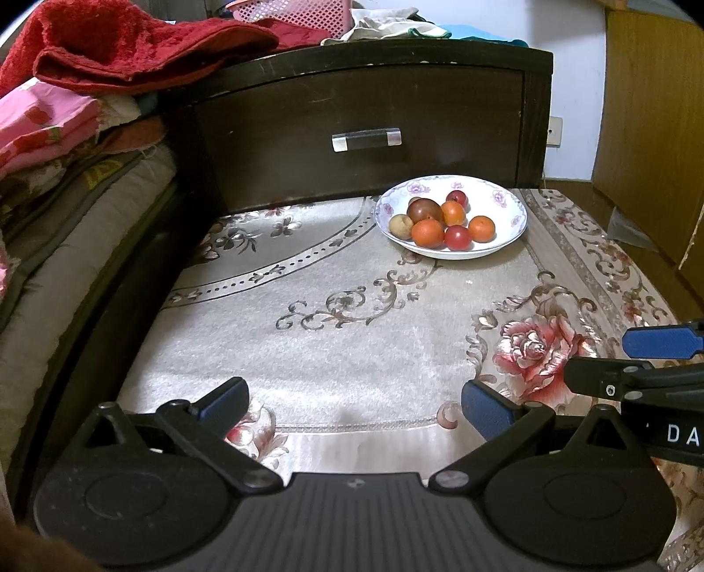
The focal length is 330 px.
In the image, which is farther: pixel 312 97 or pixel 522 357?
pixel 312 97

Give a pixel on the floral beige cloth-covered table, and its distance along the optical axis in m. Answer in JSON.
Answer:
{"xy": [334, 352], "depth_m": 0.272}

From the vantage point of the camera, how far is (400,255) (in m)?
0.358

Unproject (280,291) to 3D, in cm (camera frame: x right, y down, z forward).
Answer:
(-7.7, -1.4, 33.6)

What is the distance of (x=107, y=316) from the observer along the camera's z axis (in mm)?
261

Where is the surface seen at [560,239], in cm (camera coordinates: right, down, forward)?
(25.2, -8.1, 33.8)

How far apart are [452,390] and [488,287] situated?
122 mm

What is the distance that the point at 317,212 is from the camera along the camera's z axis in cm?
43.6

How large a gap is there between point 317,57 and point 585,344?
0.421 metres

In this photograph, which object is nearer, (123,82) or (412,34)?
(123,82)

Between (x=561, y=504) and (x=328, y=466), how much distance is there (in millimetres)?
181

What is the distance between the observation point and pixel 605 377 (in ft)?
0.362

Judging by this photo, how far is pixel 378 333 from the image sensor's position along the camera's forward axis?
282 millimetres

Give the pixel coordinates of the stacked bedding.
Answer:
[65, 145]

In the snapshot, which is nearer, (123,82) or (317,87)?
(123,82)

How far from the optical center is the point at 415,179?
413mm

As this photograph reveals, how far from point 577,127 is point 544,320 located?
824 mm

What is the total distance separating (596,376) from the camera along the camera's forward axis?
0.382 ft

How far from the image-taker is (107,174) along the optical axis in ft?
0.892
